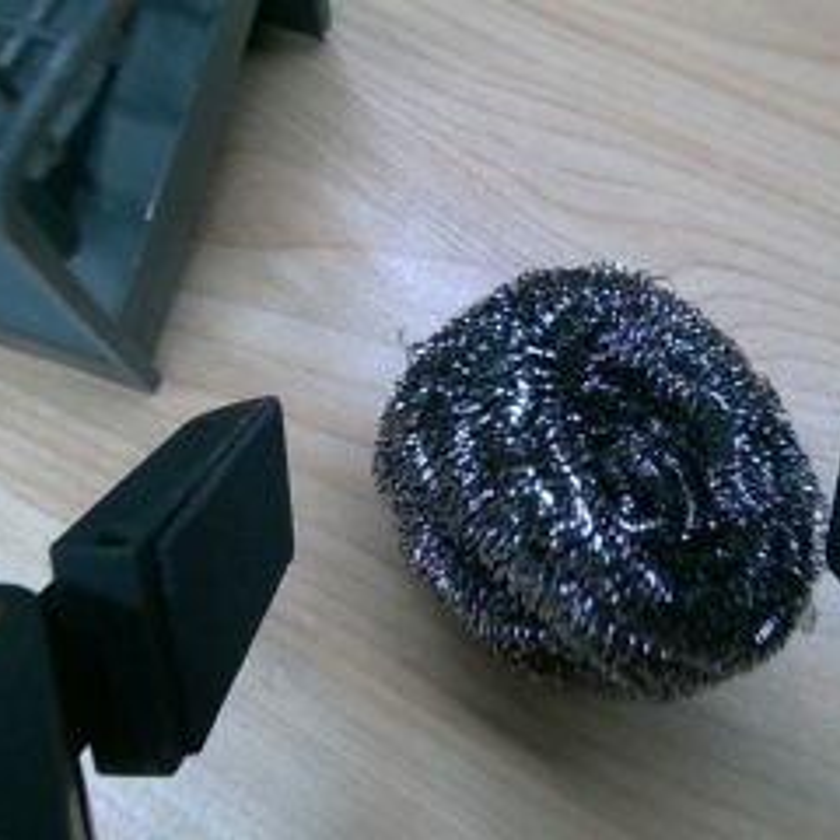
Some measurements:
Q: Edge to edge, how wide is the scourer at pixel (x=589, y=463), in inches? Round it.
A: 3in.
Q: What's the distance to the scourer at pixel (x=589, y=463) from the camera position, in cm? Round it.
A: 11cm.
